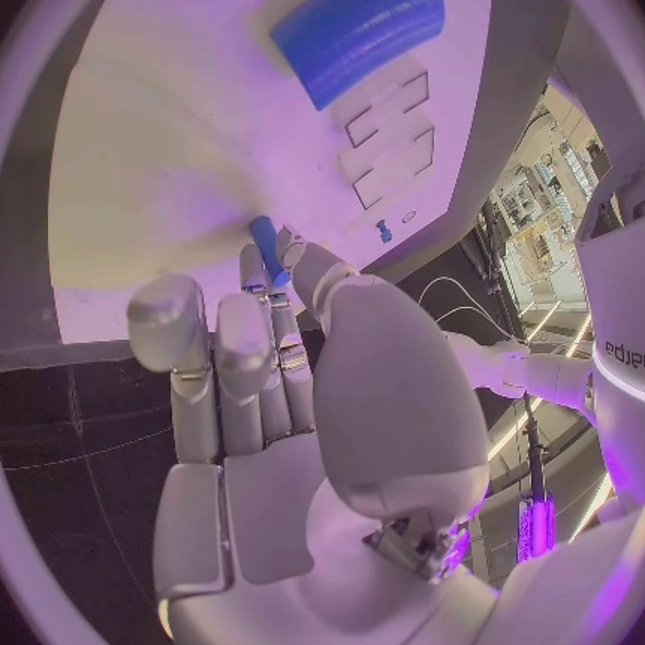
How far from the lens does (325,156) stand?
4.56 inches

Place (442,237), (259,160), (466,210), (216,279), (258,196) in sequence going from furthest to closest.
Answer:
(442,237), (466,210), (216,279), (258,196), (259,160)

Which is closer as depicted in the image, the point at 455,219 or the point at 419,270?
the point at 455,219

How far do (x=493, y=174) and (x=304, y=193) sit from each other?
0.350 metres

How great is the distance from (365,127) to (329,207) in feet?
0.241

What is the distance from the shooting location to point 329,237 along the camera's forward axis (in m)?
0.207

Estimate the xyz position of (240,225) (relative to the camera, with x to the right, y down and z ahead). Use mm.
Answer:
(-60, -56, 132)

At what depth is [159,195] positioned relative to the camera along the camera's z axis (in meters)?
0.078

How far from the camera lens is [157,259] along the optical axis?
0.358ft

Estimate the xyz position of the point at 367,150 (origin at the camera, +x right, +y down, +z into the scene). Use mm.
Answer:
(28, -88, 108)

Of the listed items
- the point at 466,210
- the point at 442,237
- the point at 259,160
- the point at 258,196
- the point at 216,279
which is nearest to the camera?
the point at 259,160

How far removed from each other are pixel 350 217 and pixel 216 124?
14.7 cm

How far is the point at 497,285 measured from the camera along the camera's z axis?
0.578 m

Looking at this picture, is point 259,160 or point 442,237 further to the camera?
point 442,237

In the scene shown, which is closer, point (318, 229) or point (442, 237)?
point (318, 229)

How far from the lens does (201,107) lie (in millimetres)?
58

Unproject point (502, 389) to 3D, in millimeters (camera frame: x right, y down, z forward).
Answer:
(450, 142, 377)

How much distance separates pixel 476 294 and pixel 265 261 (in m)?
0.799

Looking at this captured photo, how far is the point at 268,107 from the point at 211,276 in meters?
0.122

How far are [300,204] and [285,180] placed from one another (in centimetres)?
2.7

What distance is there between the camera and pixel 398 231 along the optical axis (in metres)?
0.274

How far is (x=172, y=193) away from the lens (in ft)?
0.272

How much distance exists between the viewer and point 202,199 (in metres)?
0.098
